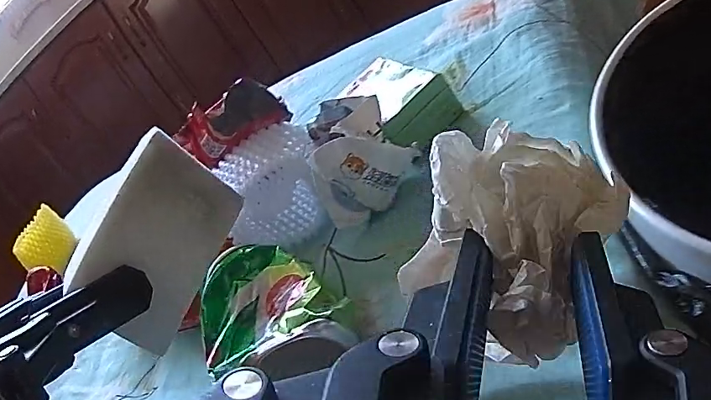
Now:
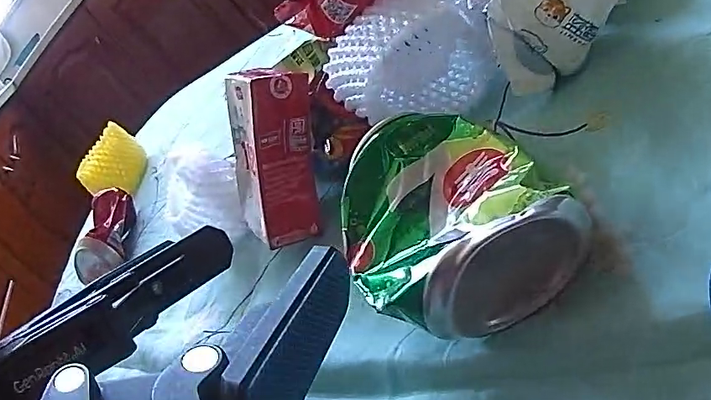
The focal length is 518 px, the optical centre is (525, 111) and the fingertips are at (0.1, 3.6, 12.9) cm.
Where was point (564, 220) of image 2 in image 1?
[326, 338]
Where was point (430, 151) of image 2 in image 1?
[257, 276]
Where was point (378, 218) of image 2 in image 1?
[223, 326]
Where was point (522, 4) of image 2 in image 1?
[330, 161]
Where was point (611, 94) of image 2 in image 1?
[410, 228]
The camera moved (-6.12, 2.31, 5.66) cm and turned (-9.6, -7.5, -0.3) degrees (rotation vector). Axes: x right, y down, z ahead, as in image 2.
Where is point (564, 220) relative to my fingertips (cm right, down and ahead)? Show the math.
Same point in image 1: (326, 338)
Lens distortion: too large to triangulate
Depth ~ 14.2 cm
Right of the camera = (x - centre x) * depth / focal length = (564 - 525) * 14.2 / 518 = 1.1 cm
Down from the camera = (y - centre y) * depth / focal length = (220 - 111) * 14.2 / 518 = 3.0 cm
Offset = (right, down, depth) - fingertips = (1.1, 3.0, 14.2) - (0.1, 3.6, 12.9) = (1.0, -0.6, 1.3) cm
Would the fingertips close on that exact spot? maybe
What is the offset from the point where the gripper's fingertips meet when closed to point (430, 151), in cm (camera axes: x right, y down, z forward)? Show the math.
Same point in image 1: (257, 276)
Lens distortion: too large to triangulate
Depth ~ 18.4 cm
Right of the camera = (x - centre x) * depth / focal length = (430 - 525) * 18.4 / 518 = -3.4 cm
Down from the camera = (y - centre y) * depth / focal length = (151 - 111) * 18.4 / 518 = 1.4 cm
Offset = (right, down, depth) - fingertips = (-3.4, 1.4, 18.4) - (0.1, 3.6, 12.9) = (-3.5, -2.2, 5.5) cm
Would the fingertips close on that exact spot? no
